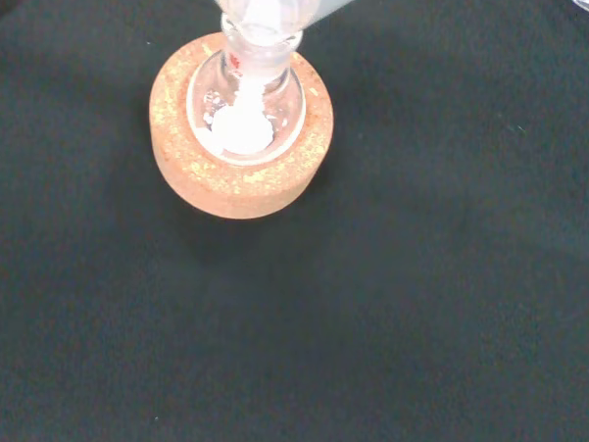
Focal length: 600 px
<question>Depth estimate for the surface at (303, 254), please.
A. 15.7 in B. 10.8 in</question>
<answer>B.</answer>
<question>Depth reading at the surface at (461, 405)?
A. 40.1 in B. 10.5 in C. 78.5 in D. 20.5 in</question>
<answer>B.</answer>
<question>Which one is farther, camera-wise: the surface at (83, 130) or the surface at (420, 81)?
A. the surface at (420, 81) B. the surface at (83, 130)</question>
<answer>A.</answer>
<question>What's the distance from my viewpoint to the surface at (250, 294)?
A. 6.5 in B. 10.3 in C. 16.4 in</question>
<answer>B.</answer>
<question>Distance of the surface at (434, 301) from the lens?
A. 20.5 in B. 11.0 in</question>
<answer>B.</answer>
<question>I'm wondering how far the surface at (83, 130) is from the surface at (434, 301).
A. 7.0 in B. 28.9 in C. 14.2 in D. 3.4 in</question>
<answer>A.</answer>
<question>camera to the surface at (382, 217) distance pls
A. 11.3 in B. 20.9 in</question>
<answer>A.</answer>
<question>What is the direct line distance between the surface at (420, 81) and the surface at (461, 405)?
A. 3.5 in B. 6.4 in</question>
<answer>B.</answer>
